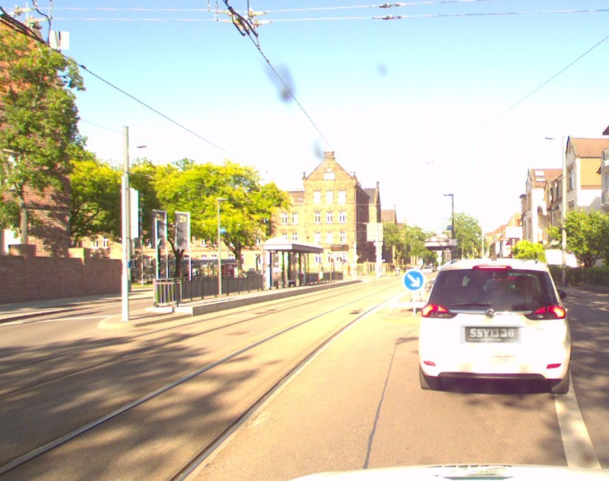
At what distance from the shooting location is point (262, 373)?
8.29 metres

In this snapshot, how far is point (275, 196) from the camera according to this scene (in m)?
61.3

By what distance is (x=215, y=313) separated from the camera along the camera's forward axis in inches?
800

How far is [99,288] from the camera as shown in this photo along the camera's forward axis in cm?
3648

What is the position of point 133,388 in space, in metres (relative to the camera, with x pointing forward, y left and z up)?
(7.84, 2.08, -1.94)

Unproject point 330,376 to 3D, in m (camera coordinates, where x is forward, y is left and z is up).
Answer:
(7.58, -0.42, -1.88)

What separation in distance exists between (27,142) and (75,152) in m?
3.03

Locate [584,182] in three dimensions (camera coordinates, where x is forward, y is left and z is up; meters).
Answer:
(44.33, -25.61, 5.45)

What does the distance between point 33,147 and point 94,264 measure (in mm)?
7418

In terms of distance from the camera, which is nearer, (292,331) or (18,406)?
(18,406)

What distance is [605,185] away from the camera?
3546 centimetres

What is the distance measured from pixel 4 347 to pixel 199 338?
12.2 ft

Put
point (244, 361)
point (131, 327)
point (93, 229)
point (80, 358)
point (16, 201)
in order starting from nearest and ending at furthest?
point (244, 361), point (80, 358), point (131, 327), point (16, 201), point (93, 229)

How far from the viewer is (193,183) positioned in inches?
2302

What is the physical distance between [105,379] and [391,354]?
421cm

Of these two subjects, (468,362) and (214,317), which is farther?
(214,317)

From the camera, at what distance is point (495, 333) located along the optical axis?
5639 mm

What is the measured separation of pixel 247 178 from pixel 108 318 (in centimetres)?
4326

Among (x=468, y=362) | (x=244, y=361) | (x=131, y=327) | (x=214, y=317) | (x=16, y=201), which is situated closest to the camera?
(x=468, y=362)

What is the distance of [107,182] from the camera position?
6380 cm

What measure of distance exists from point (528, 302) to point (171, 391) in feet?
15.3

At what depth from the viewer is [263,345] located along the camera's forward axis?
11.2m

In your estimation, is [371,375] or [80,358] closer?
[371,375]
